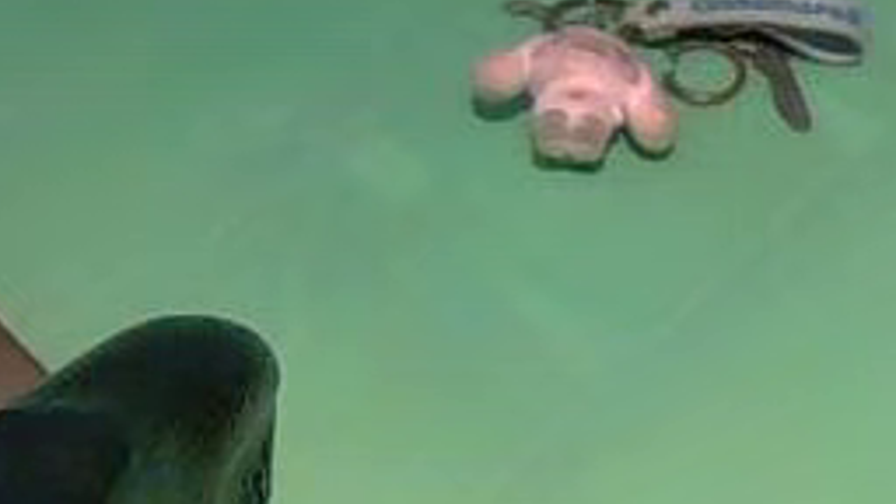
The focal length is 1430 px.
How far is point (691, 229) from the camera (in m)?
0.35
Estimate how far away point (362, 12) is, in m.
0.39
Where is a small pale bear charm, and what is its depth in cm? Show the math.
Pixel: (582, 78)
Endpoints: (559, 28), (588, 165)
Apparent size = √((588 − 559)² + (165 − 28)²) = 140 px
True size ≈ 3.5 cm
Distance = focal length × true size ÷ apparent size = 1430 × 3.5 ÷ 140 = 35.8 cm
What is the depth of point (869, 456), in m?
0.31
